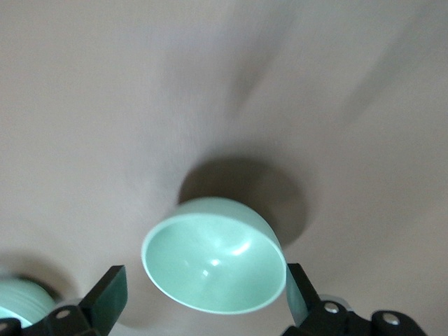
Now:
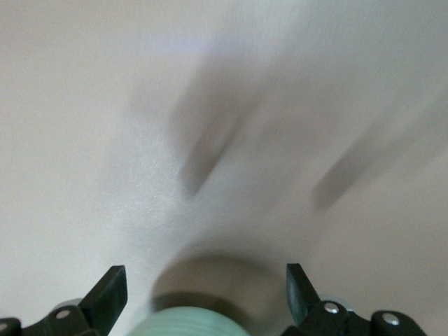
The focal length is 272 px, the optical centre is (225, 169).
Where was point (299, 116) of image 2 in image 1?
[282, 41]
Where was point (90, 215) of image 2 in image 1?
[116, 141]
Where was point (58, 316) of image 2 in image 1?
on the gripper
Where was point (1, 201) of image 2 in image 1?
[44, 135]
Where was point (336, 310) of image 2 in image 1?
on the gripper
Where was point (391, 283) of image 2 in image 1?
[364, 186]
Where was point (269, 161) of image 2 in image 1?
[259, 82]
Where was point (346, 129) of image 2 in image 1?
[320, 50]
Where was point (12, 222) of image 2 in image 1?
[53, 153]
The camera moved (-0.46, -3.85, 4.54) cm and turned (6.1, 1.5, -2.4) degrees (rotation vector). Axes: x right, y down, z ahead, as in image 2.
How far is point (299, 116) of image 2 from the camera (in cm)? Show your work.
Same point in image 1: (282, 41)
Lens distortion: small
Without the rotation = (282, 41) rotated by (-6.1, -1.5, 2.4) degrees = (277, 78)
Disparity in y = 78 − 116 = -38 px
Pixels from centre = 78 − 169 = -91 px
Depth = (focal length × move down − pixels from centre × move ahead) / disparity = (272 × (-3.85) − (-91) × 4.54) / (-38) = (-1047.2 − (-413.14)) / (-38) = -634.06 / (-38) = 16.7 cm
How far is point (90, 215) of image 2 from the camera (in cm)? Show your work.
Same point in image 1: (116, 141)
Lens distortion: small
Without the rotation = (116, 141) rotated by (-6.1, -1.5, 2.4) degrees = (109, 165)
Disparity in y = 165 − 215 = -50 px
Pixels from centre = 165 − 169 = -4 px
Depth = (focal length × move down − pixels from centre × move ahead) / disparity = (272 × (-3.85) − (-4) × 4.54) / (-50) = (-1047.2 − (-18.16)) / (-50) = -1029.04 / (-50) = 20.6 cm
